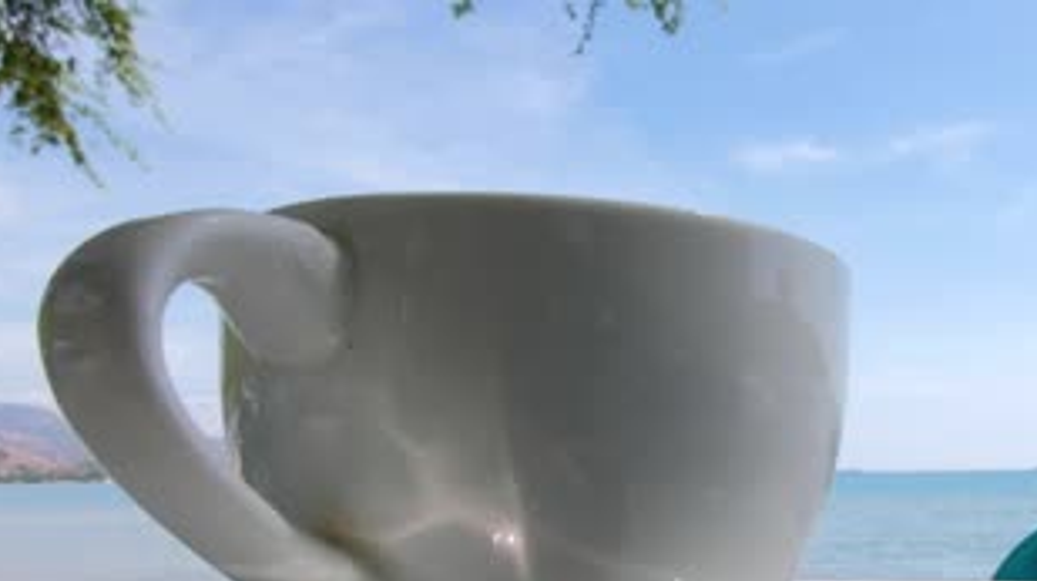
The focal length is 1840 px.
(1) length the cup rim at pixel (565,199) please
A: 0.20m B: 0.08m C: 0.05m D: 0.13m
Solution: B
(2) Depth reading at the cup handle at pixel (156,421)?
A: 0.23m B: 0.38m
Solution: A
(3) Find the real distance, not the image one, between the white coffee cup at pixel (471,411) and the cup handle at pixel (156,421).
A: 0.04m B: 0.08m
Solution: A
